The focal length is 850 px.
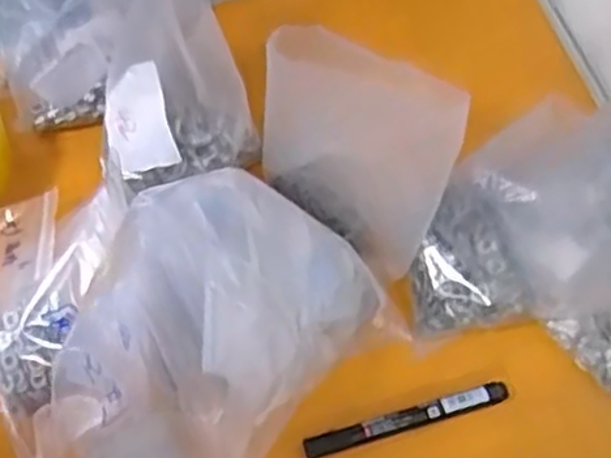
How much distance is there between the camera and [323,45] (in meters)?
0.537

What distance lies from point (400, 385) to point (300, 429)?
79 mm

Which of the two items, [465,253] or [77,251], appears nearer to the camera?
[77,251]

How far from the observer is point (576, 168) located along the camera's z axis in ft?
1.863

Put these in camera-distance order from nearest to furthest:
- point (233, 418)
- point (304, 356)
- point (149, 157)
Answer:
point (233, 418)
point (304, 356)
point (149, 157)

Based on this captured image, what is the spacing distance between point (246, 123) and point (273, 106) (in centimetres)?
3.2

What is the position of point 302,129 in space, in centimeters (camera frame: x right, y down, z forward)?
(-0.3, -6.5, 56.5)

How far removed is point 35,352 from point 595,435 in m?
0.383

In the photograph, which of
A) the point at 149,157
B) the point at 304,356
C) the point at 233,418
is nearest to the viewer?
the point at 233,418

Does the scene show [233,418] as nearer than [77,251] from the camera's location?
Yes

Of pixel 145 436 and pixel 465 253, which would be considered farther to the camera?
pixel 465 253

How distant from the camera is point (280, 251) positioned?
53.5 cm

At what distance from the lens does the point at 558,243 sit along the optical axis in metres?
0.582

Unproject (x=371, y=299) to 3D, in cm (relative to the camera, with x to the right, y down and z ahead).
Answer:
(4.4, 4.8, 58.8)

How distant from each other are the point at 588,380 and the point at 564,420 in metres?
0.033

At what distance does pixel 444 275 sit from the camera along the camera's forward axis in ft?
1.941

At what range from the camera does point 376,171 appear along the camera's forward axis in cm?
55.5

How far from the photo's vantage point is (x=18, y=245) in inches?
22.06

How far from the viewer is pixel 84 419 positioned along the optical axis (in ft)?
1.692

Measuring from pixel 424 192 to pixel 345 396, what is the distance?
15.2cm

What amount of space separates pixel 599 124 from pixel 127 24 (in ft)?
1.045

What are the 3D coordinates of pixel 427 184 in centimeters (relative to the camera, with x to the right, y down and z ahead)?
(7.5, -2.8, 54.4)

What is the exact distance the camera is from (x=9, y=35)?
57.5 centimetres
